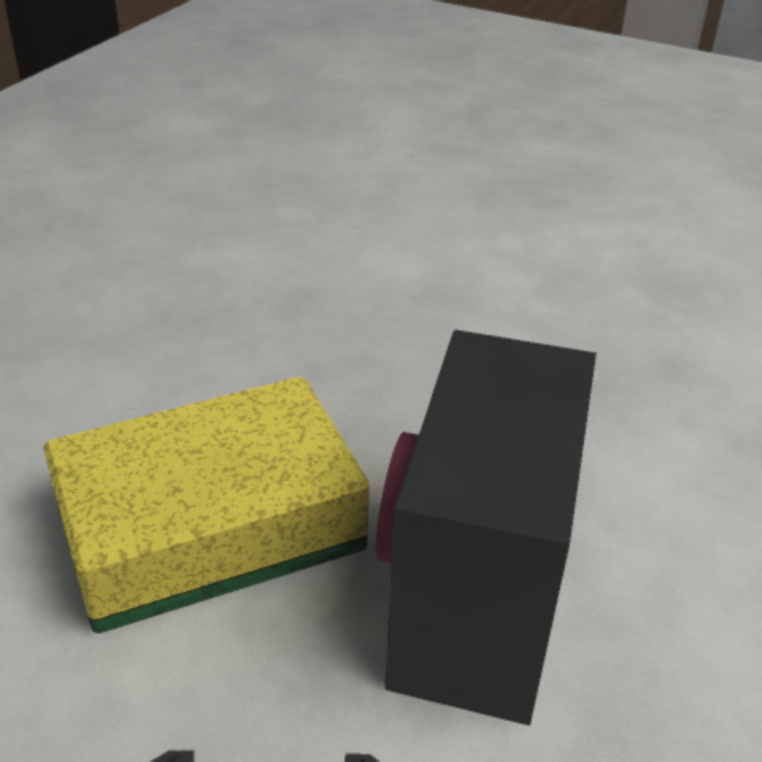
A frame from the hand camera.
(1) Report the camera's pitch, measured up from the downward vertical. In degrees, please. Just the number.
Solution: 51
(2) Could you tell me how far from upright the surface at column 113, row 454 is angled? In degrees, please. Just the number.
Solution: 90
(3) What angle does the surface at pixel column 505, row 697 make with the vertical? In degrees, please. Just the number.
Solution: 0
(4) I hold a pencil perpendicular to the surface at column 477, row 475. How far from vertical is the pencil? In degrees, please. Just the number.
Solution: 0
